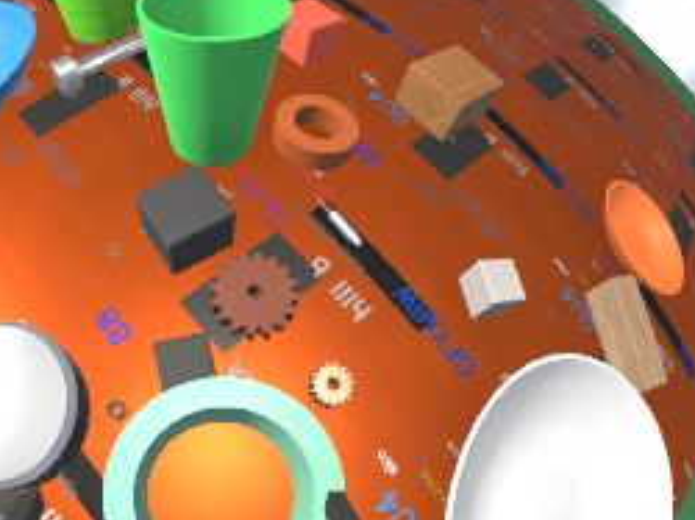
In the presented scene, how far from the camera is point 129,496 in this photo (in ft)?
0.502

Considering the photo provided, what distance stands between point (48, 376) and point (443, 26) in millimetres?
481

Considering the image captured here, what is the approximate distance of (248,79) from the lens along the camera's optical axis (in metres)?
0.231

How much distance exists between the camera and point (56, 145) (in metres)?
0.274

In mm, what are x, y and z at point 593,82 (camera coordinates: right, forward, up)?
(315, 516, 230)

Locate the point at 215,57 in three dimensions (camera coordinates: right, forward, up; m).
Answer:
(-0.056, 0.205, 0.099)

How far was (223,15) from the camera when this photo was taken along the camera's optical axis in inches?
10.04

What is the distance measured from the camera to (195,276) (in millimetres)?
256

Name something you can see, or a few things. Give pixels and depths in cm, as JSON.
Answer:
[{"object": "gear", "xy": [334, 382], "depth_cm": 24.3}, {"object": "block", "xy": [184, 360], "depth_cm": 20.6}, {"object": "can", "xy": [6, 407], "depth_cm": 16.3}]

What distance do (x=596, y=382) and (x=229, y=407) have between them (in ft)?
0.733

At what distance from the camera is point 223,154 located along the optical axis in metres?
0.285

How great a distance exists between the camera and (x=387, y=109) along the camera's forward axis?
0.365 m

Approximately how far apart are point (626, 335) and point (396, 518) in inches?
8.30

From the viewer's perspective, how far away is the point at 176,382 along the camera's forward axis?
0.200 metres

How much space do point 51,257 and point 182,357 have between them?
112 mm
